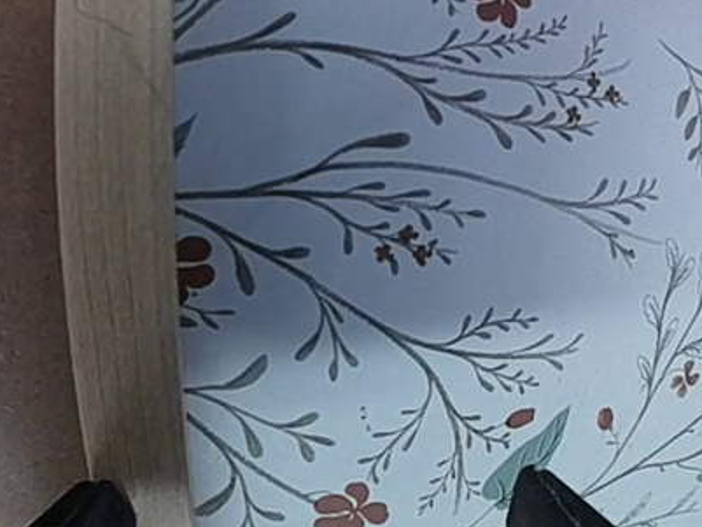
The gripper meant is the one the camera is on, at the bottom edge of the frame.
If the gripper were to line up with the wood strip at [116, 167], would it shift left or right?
Left.
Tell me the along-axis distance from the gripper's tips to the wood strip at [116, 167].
0.020 meters.
